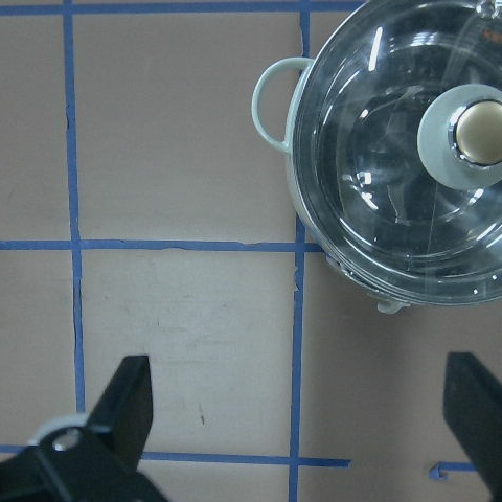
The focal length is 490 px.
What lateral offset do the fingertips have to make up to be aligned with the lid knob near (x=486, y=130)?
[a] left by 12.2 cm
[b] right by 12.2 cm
b
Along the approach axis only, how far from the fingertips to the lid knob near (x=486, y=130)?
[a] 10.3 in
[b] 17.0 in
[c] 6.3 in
c
